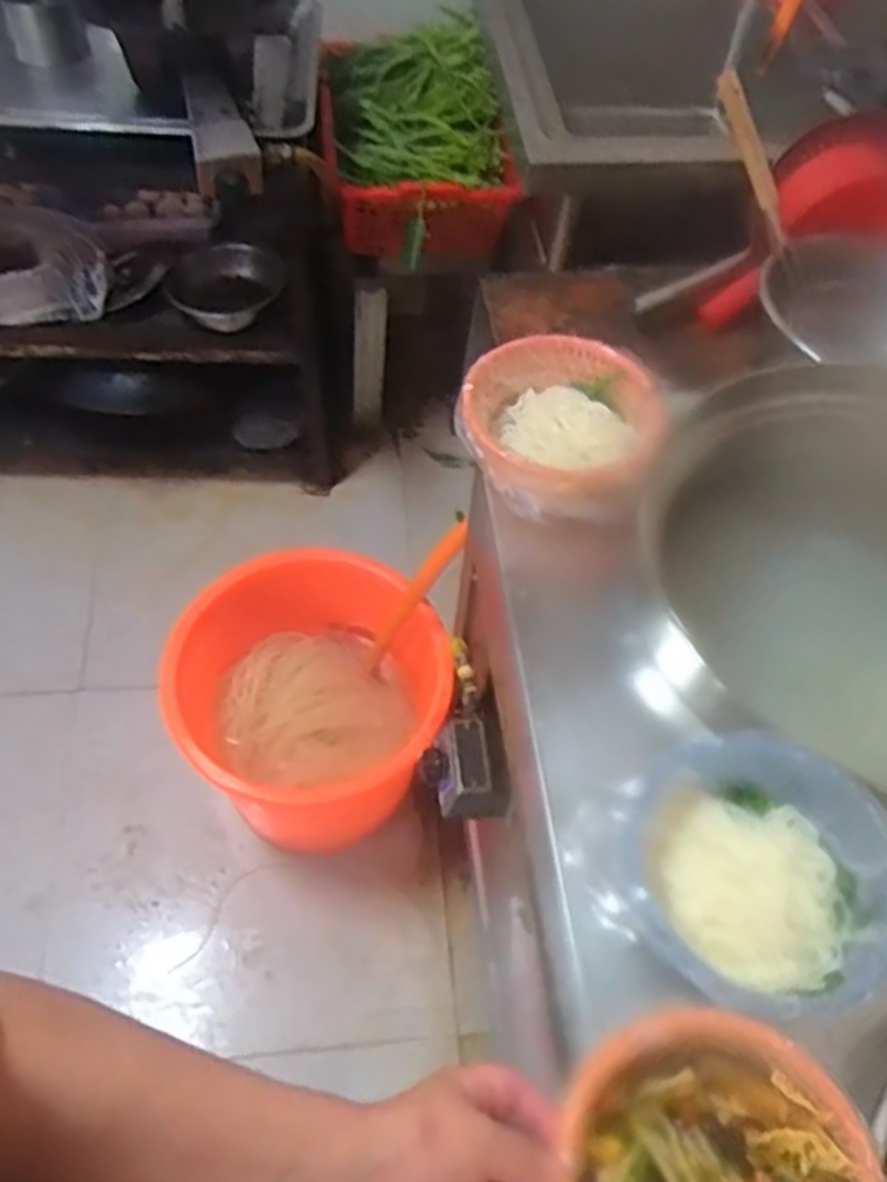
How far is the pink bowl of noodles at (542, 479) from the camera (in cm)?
86.4
